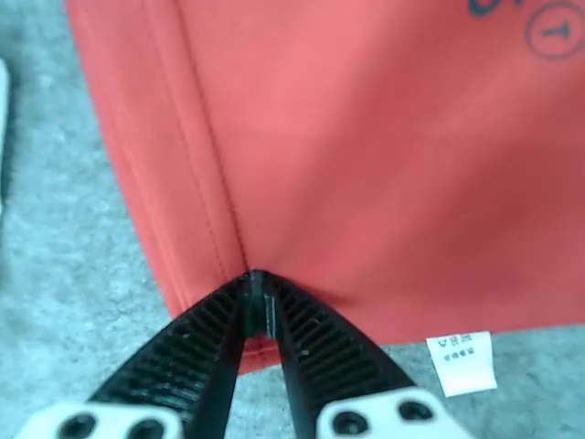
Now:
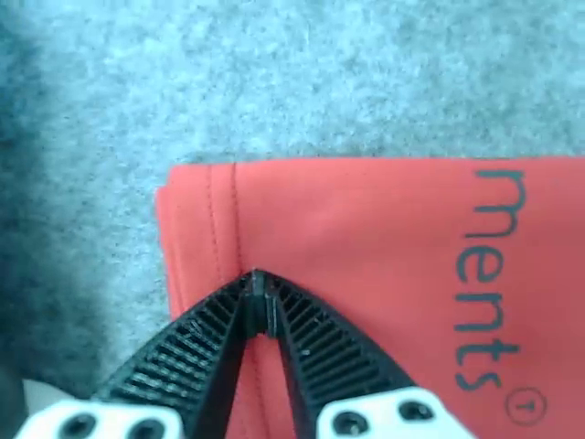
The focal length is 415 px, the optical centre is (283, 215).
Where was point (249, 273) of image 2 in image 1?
moved
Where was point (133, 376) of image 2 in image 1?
on the gripper
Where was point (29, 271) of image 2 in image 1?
out of view
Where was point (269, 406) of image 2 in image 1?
[187, 14]
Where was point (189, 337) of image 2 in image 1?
on the gripper
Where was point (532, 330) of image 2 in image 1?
out of view
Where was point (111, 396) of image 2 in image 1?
on the gripper
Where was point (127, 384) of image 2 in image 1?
on the gripper
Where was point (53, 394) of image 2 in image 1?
out of view
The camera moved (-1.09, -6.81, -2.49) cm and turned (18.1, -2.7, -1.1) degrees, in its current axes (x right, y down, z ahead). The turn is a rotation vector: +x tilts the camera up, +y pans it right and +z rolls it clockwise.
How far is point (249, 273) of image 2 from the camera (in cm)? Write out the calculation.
Same point in image 1: it moved, so can't triangulate
Depth by eye ≈ 11.5 cm
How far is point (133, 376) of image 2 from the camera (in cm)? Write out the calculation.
Same point in image 1: it moves with the camera, so can't triangulate
Depth by eye ≈ 8.4 cm
